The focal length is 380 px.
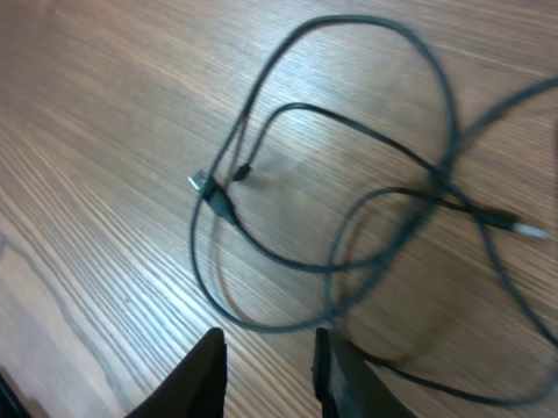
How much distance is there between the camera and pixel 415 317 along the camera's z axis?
0.225 m

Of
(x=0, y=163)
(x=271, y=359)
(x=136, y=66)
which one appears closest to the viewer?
(x=271, y=359)

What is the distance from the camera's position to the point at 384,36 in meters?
0.241

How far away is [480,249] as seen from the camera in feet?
0.697

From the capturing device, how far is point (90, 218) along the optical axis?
34.6 centimetres

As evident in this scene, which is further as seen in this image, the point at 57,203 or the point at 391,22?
the point at 57,203

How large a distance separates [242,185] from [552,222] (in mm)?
191

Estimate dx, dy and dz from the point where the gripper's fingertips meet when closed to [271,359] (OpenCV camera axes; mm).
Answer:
(-4, 70, 168)

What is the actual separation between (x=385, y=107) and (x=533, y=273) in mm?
126

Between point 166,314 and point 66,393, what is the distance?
148mm

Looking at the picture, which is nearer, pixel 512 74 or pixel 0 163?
pixel 512 74

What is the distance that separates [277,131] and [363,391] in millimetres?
225

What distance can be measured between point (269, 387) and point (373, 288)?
0.339 ft

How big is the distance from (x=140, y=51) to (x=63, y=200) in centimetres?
16.1

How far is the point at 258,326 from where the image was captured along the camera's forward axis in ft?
0.879

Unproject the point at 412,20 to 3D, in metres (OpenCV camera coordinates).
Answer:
(0.083, -0.118, 0.235)

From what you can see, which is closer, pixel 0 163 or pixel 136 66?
pixel 136 66

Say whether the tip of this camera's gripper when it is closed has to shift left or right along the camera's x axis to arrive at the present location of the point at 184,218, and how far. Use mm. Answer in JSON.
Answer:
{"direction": "left", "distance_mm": 74}

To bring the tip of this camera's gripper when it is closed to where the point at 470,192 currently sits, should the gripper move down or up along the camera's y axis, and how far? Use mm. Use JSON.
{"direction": "up", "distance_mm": 44}

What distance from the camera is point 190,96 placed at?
305 mm

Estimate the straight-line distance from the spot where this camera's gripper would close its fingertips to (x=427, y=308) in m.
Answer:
0.158

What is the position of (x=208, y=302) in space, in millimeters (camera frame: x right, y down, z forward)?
(-54, 71, 287)

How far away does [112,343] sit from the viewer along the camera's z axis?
12.91 inches

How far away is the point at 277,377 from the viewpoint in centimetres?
26.0

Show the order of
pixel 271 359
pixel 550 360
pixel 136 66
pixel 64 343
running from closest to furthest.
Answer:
pixel 550 360 → pixel 271 359 → pixel 136 66 → pixel 64 343

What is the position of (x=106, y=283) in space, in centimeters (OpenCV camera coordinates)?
(-15.4, 6.7, 33.5)

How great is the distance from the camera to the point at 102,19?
0.355 m
